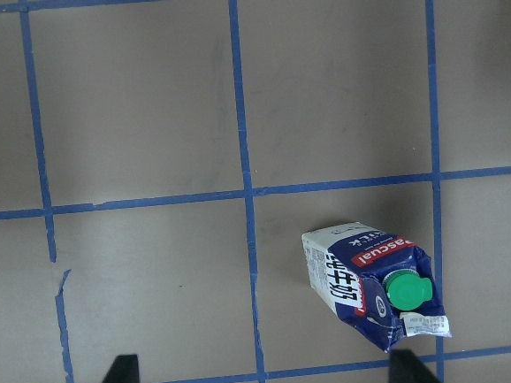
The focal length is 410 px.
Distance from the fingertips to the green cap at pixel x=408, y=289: 21.2 cm.
